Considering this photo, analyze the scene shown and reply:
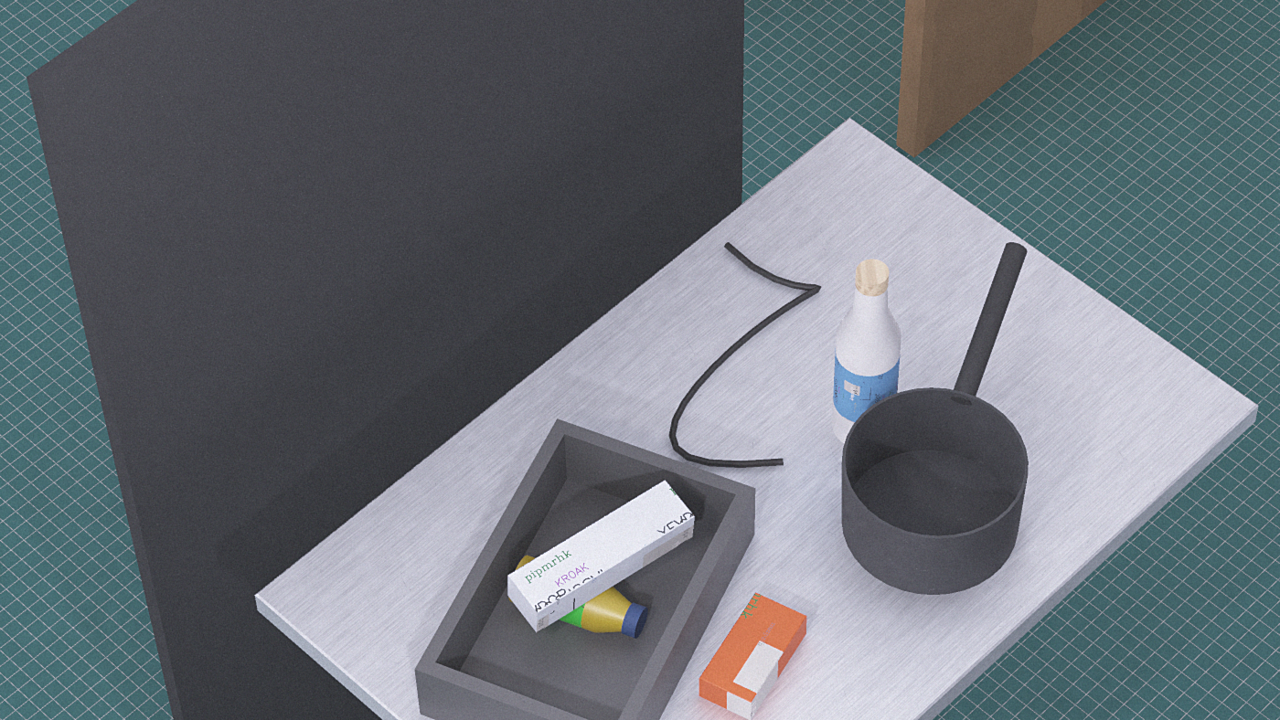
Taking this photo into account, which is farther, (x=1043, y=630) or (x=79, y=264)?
(x=1043, y=630)

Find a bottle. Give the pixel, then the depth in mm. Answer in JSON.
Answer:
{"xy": [865, 349], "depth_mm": 3225}

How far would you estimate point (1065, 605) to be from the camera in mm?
4130

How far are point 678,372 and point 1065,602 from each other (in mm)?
908

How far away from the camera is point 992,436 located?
10.751 feet

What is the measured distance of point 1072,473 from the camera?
3320 mm

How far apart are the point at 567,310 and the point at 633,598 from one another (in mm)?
567

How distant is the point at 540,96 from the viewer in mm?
3440

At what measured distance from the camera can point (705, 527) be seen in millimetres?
3283

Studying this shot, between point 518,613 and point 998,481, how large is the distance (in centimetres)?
47.0

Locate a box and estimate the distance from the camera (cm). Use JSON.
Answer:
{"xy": [752, 656], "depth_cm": 316.4}

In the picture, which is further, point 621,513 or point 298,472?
point 298,472

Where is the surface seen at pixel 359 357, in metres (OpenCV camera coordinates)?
(-0.276, -0.002, 3.469)

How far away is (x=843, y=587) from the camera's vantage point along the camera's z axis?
10.649ft

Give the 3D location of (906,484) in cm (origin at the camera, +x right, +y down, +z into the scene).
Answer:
(25.0, 11.7, 331.0)

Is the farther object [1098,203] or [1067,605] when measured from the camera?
[1098,203]

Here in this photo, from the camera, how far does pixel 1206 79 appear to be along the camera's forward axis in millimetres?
4629

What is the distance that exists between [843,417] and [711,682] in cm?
31.5

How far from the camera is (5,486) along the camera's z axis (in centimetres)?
425.8
